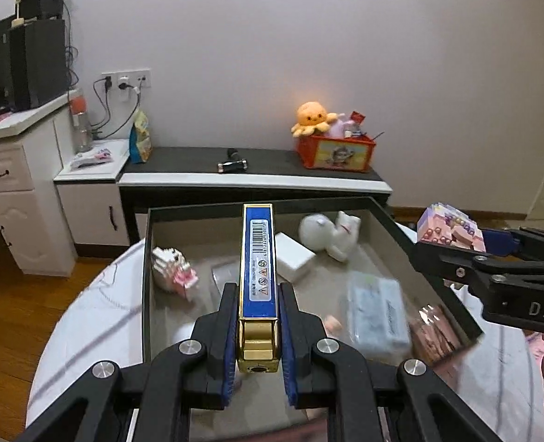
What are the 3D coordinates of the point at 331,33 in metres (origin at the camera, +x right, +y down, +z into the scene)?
(0.293, -0.873, 1.110)

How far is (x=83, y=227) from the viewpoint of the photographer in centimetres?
107.1

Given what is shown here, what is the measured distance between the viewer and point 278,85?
123.3 cm

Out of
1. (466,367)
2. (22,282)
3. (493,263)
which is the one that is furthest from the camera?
(22,282)

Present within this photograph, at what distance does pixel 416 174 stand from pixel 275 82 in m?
1.063

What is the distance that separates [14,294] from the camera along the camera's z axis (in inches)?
34.95

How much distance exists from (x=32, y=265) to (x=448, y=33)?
246.1cm

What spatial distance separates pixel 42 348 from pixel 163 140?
109.7cm

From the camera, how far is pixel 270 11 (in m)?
1.019

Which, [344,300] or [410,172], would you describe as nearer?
[344,300]

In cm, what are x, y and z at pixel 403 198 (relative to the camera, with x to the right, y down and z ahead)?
(87.2, -14.3, 175.4)

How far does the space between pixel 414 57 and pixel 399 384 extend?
1641mm

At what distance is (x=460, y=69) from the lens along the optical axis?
1.257 meters

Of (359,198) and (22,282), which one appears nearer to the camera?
(359,198)

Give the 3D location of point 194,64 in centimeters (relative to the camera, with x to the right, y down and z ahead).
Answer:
(-33.6, -70.2, 111.1)

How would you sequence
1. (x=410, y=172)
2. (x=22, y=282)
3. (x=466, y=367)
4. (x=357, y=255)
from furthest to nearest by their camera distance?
(x=410, y=172) → (x=22, y=282) → (x=357, y=255) → (x=466, y=367)

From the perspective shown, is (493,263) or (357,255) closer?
(493,263)

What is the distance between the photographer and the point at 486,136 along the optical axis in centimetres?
155.1

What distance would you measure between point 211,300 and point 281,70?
3.975ft

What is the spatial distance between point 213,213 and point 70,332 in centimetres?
19.7

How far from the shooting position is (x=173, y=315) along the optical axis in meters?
0.243

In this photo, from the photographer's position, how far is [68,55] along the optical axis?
0.922 meters

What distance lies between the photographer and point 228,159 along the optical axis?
4.060 feet
